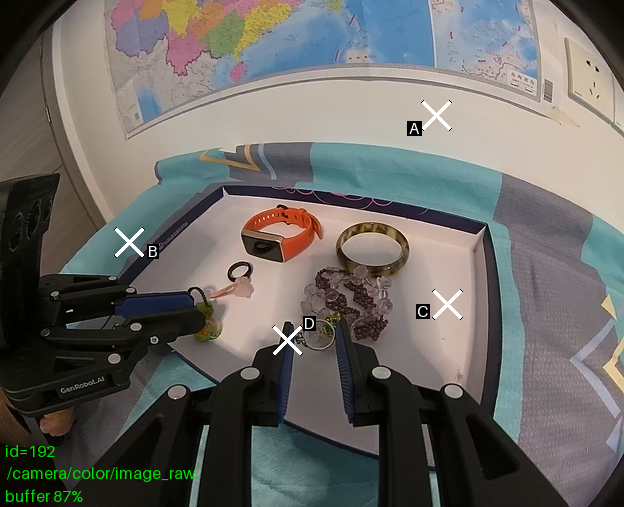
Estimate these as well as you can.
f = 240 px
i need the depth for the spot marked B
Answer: Roughly 11.3 inches
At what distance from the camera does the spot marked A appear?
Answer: Roughly 8.4 inches
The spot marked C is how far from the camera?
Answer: Roughly 6.1 inches
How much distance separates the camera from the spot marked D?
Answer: Roughly 4.0 inches
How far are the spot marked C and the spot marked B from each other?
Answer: Roughly 16.1 inches
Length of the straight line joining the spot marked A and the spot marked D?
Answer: Roughly 11.3 inches
